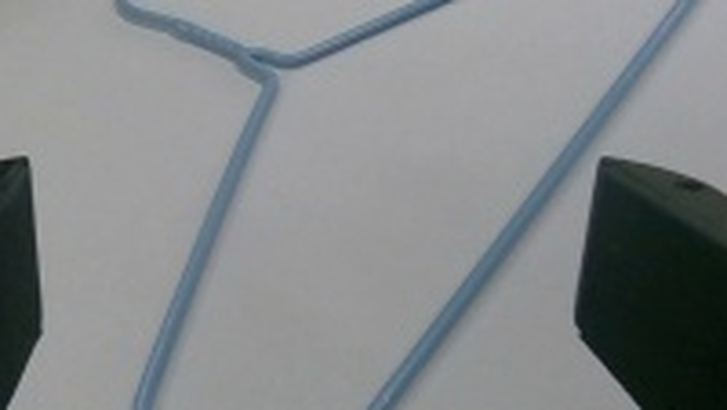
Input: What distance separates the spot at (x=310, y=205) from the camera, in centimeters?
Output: 24.5
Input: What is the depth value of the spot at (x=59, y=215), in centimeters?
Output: 24.6
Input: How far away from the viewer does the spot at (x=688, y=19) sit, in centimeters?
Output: 29.1
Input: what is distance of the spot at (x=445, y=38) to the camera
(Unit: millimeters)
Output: 291
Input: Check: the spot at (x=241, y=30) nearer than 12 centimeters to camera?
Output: Nope.
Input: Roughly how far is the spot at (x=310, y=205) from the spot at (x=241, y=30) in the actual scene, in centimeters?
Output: 9.3
